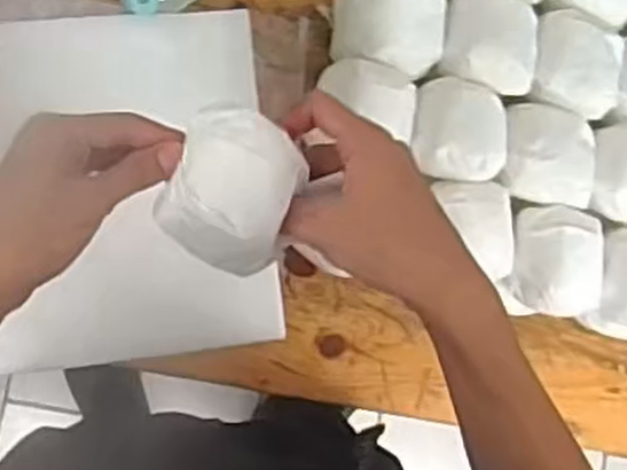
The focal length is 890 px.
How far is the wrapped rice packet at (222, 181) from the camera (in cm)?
48.0
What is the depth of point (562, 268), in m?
0.671
